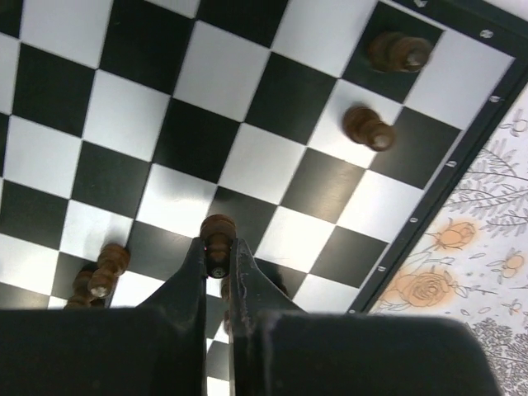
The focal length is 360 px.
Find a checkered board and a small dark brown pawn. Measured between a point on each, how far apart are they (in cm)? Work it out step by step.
Checkered board: at (155, 106), depth: about 15.3 cm
Small dark brown pawn: at (367, 129), depth: about 13.8 cm
Difference across the image: about 8.6 cm
Depth difference = 15.3 - 13.8 = 1.5 cm
Straight-line distance = sqrt(difference across the image^2 + depth difference^2) = sqrt(8.6^2 + 1.5^2) = 8.7 cm
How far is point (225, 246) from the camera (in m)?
0.131
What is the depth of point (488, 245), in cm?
20.5
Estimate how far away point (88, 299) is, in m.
0.179
